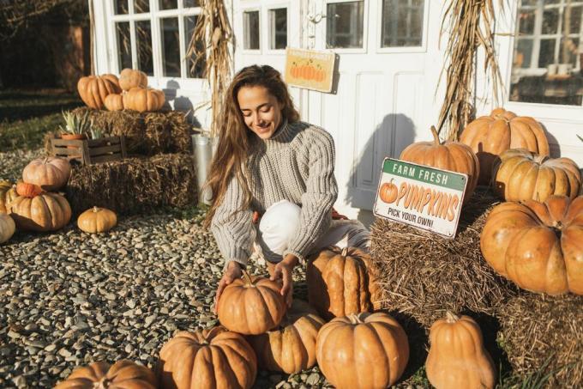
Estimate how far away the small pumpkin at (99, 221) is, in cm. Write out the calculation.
Edges: (77, 220), (117, 220)
Real size: about 36.5 cm
Size in pixels = 117 - 77 = 40 px
Focal length: about 490 px
Depth = focal length * real size / size in pixels = 490 * 36.5 / 40 = 447.1 cm
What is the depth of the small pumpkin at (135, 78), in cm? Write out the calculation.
Edges: (118, 79), (148, 79)
Real size: about 36.4 cm
Size in pixels = 148 - 118 = 30 px
Depth = focal length * real size / size in pixels = 490 * 36.4 / 30 = 594.5 cm
